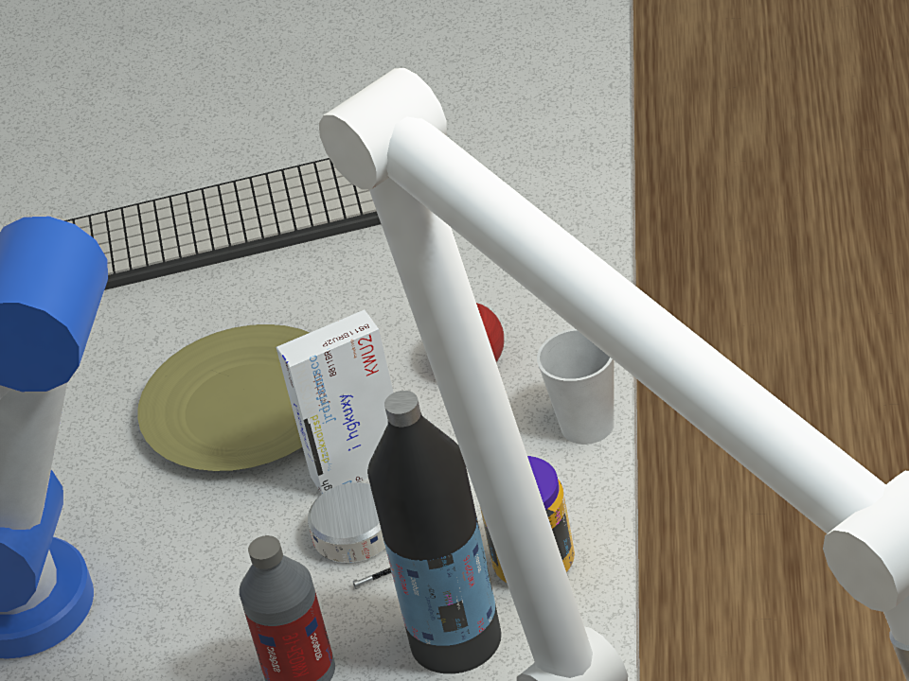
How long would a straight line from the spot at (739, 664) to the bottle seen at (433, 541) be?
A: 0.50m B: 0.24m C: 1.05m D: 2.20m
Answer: C: 1.05m
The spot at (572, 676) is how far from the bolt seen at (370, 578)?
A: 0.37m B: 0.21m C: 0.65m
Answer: A: 0.37m
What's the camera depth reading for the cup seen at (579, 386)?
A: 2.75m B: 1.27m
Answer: A: 2.75m
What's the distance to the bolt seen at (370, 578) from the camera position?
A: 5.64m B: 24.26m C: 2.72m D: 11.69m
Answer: C: 2.72m
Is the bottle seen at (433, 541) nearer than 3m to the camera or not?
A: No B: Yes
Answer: B: Yes
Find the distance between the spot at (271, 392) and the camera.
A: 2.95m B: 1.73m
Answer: A: 2.95m
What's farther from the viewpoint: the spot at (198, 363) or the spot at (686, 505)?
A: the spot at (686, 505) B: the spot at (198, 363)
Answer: A: the spot at (686, 505)
